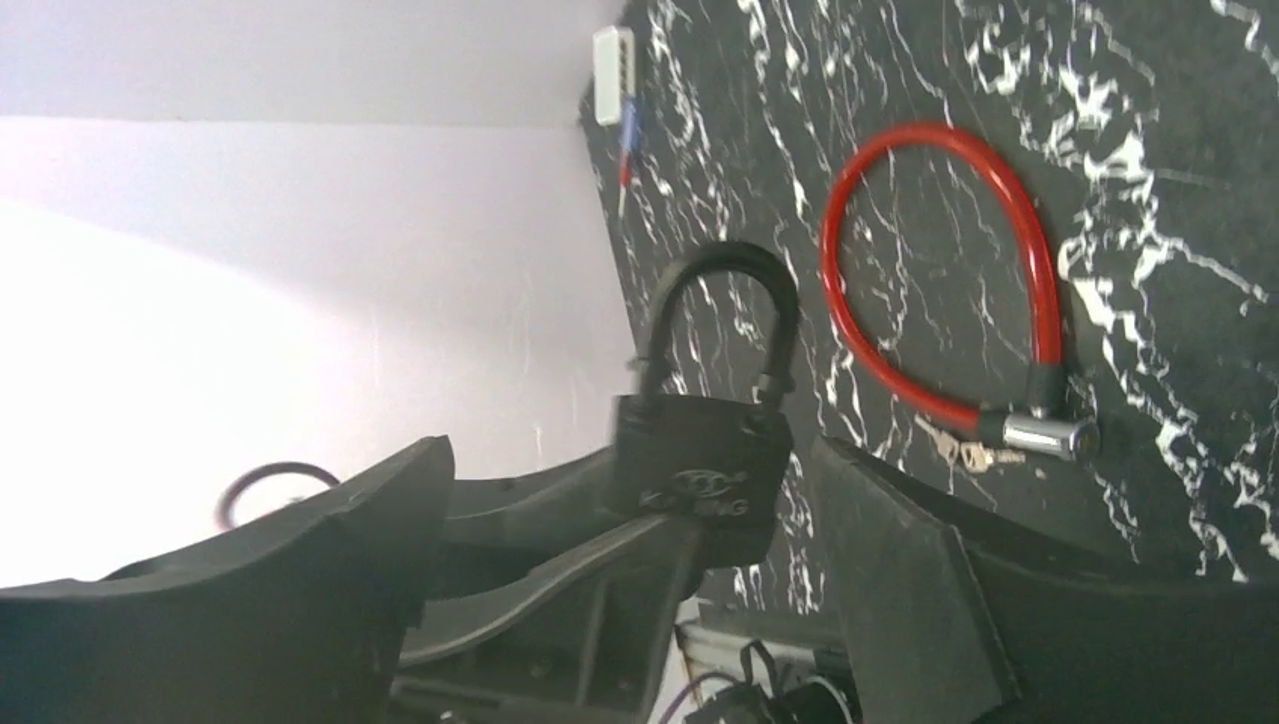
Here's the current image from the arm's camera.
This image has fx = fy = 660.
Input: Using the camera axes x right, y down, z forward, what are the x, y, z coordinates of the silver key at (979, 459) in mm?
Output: (214, 57, 411)
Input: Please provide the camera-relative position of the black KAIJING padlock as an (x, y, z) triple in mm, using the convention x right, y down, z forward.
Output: (18, 22, 184)
